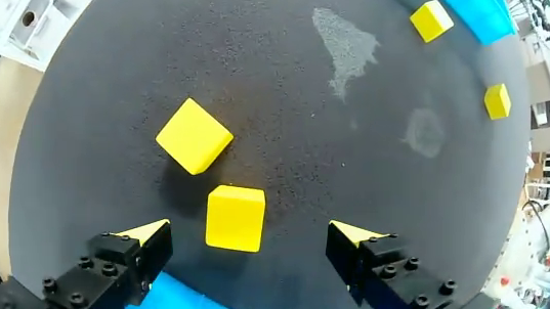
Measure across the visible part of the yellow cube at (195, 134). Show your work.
Real span ≈ 3.0 cm
Opposite edges: (175, 159), (211, 117)
Span in the image = √((211 - 175)² + (159 - 117)²) = 55 px
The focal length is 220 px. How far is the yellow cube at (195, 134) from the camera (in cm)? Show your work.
Depth = focal length × real span / span in the image = 220 × 3.0 / 55 = 12.0 cm
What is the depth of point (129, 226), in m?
0.14
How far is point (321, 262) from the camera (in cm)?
13.4
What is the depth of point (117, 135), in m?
0.14
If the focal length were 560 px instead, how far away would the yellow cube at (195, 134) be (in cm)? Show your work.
Depth = focal length × real span / span in the image = 560 × 3.0 / 55 = 30.5 cm
